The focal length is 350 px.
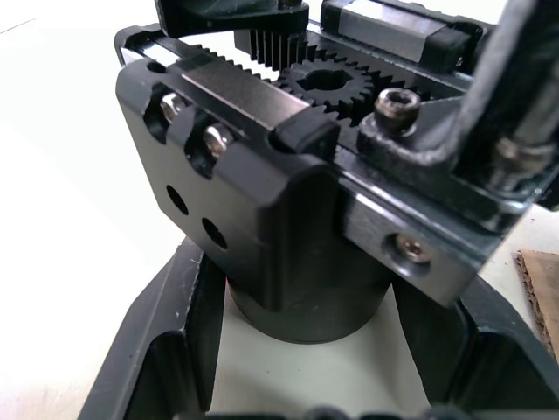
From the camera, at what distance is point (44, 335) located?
0.294 ft

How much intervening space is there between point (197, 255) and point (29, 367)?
0.056m

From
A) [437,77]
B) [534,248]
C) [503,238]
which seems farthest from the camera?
[534,248]

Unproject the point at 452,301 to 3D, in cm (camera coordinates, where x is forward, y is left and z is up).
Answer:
(4.4, -2.2, -1.2)

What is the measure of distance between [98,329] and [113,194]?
49 mm

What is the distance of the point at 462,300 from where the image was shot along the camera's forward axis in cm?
6.1

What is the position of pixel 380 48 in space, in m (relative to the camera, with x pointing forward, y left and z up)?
(0.066, -0.020, 0.031)

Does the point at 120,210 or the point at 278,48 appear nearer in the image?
the point at 278,48

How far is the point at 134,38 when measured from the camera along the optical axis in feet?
0.222

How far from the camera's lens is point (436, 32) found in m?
0.060

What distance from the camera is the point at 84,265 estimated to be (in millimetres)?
103

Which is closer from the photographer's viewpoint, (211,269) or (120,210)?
(211,269)

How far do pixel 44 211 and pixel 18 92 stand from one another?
0.085 m

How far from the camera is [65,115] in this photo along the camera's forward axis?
0.501 ft

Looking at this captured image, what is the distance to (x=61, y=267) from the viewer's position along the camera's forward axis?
10.3cm

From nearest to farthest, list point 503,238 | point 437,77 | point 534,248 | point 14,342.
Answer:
1. point 503,238
2. point 437,77
3. point 14,342
4. point 534,248

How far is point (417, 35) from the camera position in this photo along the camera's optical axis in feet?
0.199

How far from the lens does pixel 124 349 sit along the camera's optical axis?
2.16 inches

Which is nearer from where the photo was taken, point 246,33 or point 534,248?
point 246,33

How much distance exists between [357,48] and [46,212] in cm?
11.1

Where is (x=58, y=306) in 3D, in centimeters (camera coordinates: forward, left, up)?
(9.5, 6.1, -2.7)

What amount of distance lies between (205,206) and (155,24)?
0.143ft

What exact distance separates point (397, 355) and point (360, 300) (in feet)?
0.091
